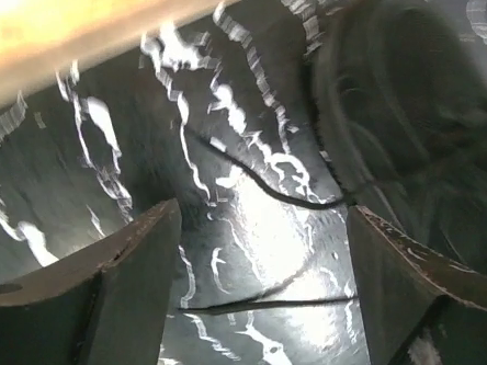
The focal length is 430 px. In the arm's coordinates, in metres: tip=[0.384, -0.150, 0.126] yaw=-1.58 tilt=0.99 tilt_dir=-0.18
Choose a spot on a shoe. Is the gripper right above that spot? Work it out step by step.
Shoe: at (409, 112)
Where the gripper would land: (222, 210)
Gap right in the image ~ 0.081 m
Gap up in the image ~ 0.049 m
Image right, in the arm's axes = (cos(yaw), sin(yaw)) = (cos(-1.58), sin(-1.58)) = (-0.009, -1.000)
Image up, in the arm's axes = (-sin(yaw), cos(yaw)) = (1.000, -0.009)
Move = gap right * image right + gap up * image up = 0.081 * (-0.009, -1.000) + 0.049 * (1.000, -0.009) = (0.048, -0.081) m
Target = tip + move = (0.384, -0.150) + (0.048, -0.081) = (0.432, -0.231) m
Distance to move = sqrt(0.048**2 + (-0.081)**2) = 0.094 m
Lined up (within 0.02 m)? 0.094 >= 0.02, so no
